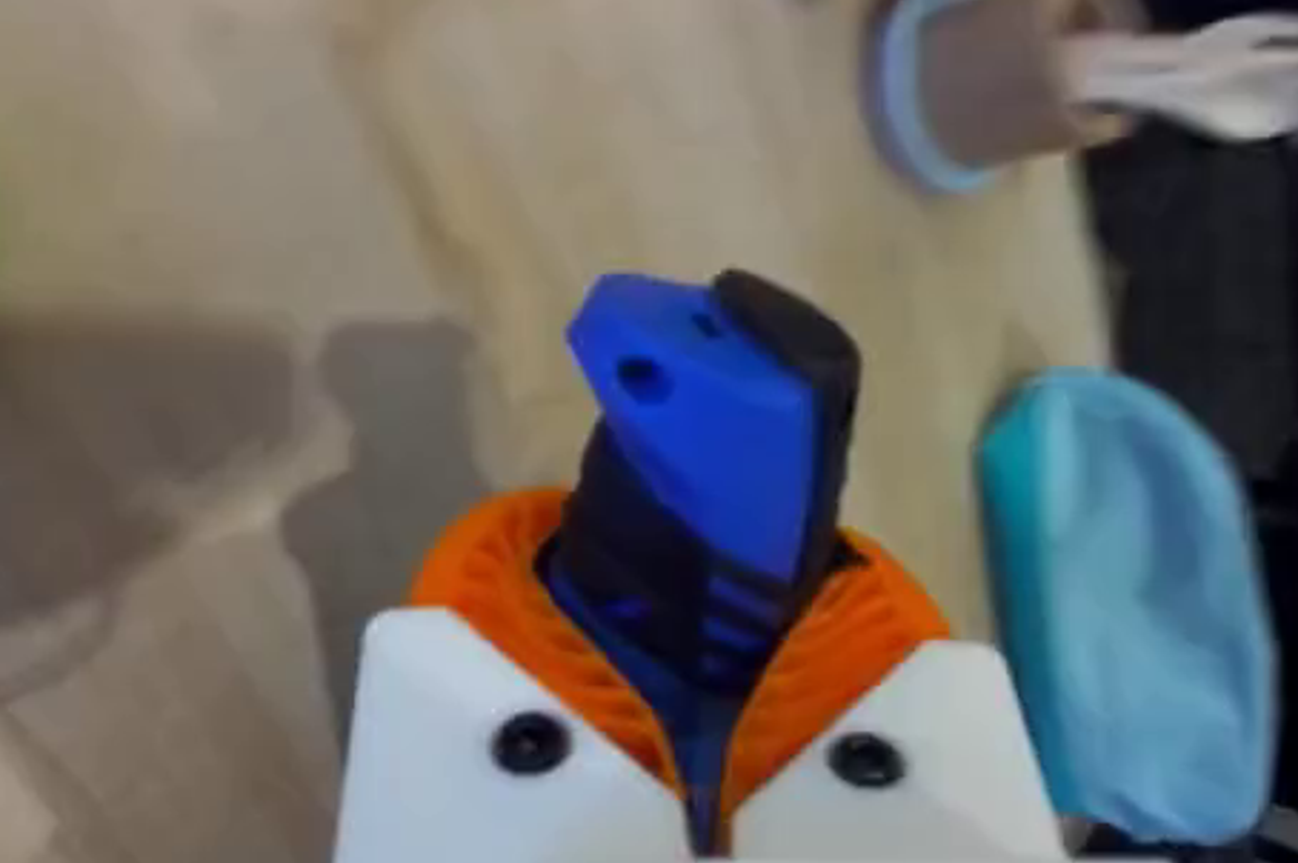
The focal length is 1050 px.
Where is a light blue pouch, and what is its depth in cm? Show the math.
Position in the image: (1127, 592)
Edges: (1004, 633), (1259, 582)
Size in pixels = sqrt((1259 - 1004)**2 + (633 - 582)**2) = 260 px
Actual size ~ 10.1 cm
Depth = focal length * actual size / size in pixels = 1050 * 10.1 / 260 = 40.8 cm
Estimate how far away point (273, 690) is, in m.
0.245
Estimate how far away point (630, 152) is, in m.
0.299
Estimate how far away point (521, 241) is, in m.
0.278
